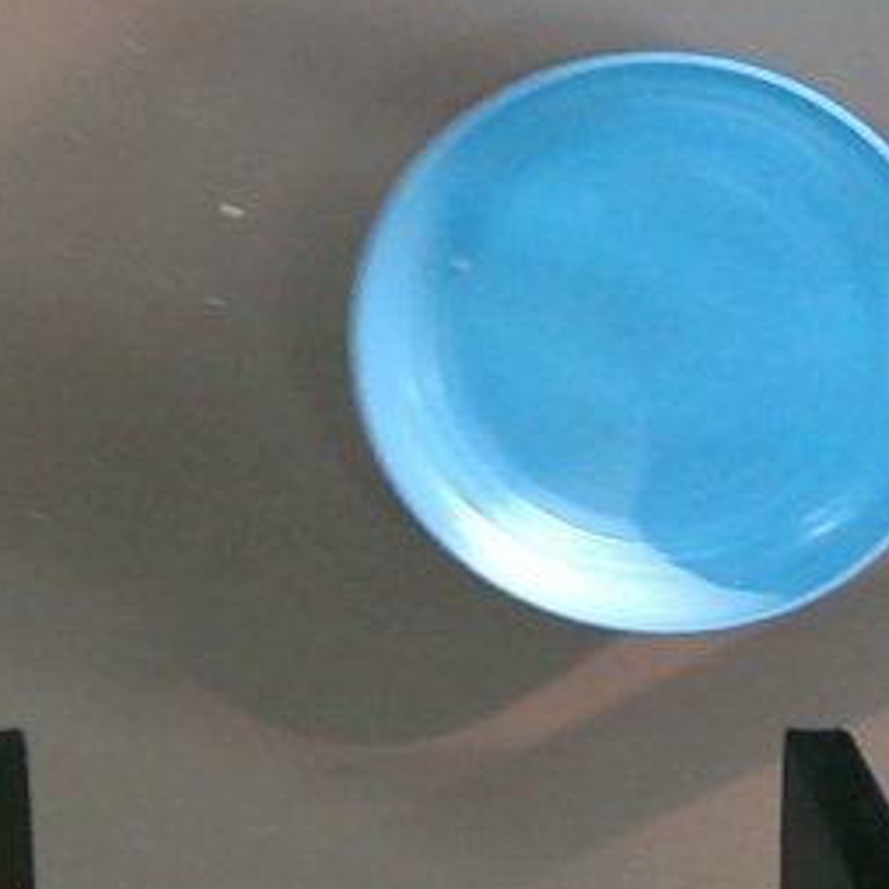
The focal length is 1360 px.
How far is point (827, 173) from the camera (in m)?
0.435
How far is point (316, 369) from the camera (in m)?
0.481
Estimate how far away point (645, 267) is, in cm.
45.5
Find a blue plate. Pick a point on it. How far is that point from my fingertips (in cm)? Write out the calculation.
Where the fingertips would meet: at (409, 766), depth ~ 16.4 cm
Blue plate: at (666, 306), depth ~ 45.7 cm
Forward = object depth - fingertip depth = 45.7 - 16.4 = 29.3 cm
Right of the fingertips ~ 6.8 cm
Down from the fingertips ~ -4.4 cm
Total distance = sqrt(forward**2 + right**2 + down**2) = sqrt(29.3**2 + 6.8**2 + (-4.4)**2) = 30.4 cm
